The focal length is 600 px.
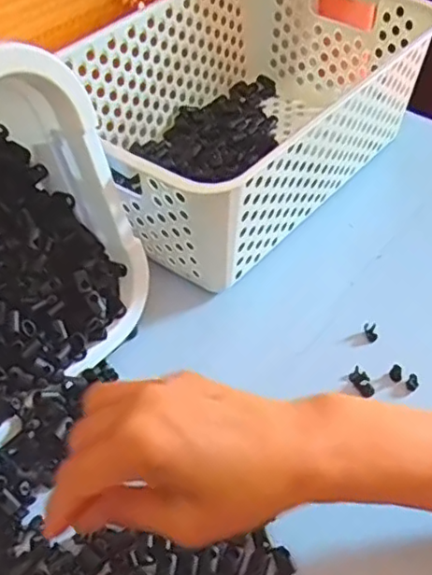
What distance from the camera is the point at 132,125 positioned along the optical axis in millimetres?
545

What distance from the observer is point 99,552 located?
31.6 centimetres

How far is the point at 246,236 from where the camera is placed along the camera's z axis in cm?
42.3

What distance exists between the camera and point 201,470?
248 mm

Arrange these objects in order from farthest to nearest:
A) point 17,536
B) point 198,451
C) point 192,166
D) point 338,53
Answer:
1. point 338,53
2. point 192,166
3. point 17,536
4. point 198,451

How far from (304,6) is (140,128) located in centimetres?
19.0

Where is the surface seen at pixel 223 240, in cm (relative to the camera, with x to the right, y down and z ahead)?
(0.6, -3.1, 40.7)

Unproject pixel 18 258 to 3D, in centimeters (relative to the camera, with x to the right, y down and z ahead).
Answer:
(-12.2, -1.8, 37.7)

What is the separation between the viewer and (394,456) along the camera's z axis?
258 millimetres

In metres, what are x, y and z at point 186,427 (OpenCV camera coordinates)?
(-0.013, 0.061, 0.255)

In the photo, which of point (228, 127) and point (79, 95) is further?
point (228, 127)

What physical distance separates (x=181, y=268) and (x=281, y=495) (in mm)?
226

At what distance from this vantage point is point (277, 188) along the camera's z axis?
16.60 inches

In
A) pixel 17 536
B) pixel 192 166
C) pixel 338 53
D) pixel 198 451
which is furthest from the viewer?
pixel 338 53

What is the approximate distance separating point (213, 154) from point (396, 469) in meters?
0.350

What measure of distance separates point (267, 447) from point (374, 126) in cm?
33.8

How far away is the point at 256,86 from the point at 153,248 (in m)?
0.263

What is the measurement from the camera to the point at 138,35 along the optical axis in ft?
1.688

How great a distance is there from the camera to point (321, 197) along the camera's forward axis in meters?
0.495

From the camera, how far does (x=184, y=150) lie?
1.767 ft

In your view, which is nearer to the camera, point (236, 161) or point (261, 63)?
point (236, 161)

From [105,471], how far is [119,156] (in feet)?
0.675
